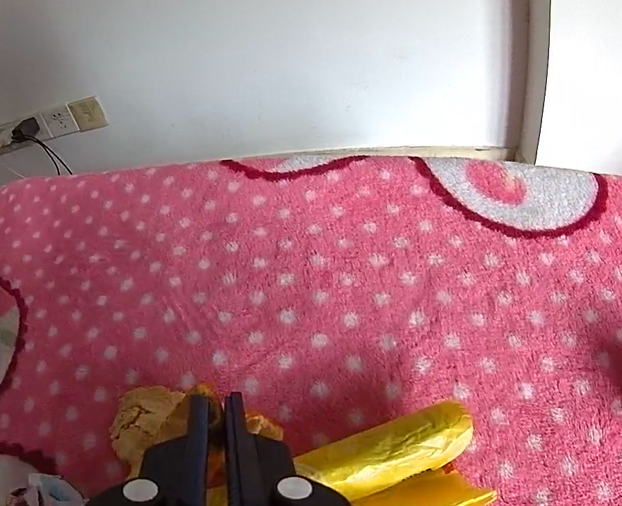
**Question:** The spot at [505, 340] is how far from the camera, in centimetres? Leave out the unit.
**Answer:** 16.3

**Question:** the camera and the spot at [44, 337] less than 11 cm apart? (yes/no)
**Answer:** No.

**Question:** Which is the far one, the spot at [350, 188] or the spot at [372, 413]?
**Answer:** spot at [350, 188]

